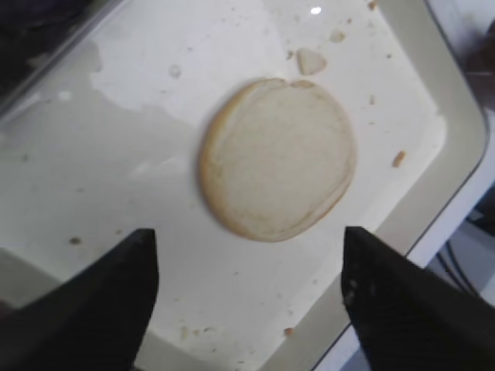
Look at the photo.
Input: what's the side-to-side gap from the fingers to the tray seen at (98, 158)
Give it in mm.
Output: left by 71 mm
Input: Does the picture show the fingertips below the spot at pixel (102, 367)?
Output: no
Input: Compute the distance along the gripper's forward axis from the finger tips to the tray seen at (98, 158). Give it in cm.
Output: 6.7 cm
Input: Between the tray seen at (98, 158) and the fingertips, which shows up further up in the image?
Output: the tray seen at (98, 158)
